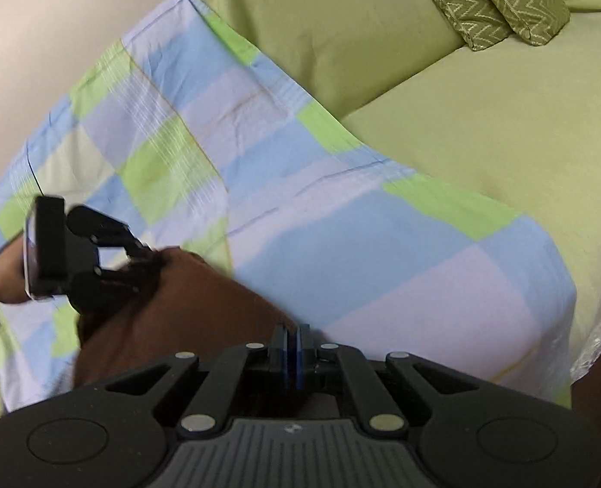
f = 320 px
Which would the camera see as farther away: the spot at pixel (408,3) or the bed at (516,118)? Answer in a sentence. The spot at pixel (408,3) is deeper.
The spot at pixel (282,148) — depth? Answer in a sentence. Its depth is about 47.2 cm.
Using depth, how far is the spot at pixel (467,20) from the bed at (516,118)? Tell me briefly. Around 39.2 cm.
